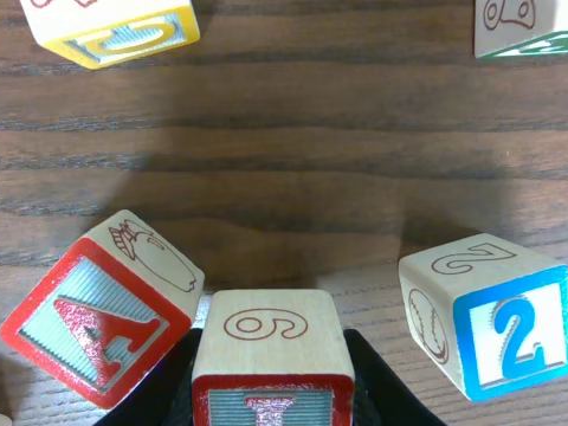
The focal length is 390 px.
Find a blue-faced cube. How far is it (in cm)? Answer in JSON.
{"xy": [484, 288], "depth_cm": 8.8}
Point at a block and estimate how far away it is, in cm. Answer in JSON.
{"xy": [105, 314], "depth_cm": 8.3}
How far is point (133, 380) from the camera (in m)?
0.09
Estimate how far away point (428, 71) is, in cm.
10.7
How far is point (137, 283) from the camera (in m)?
0.08
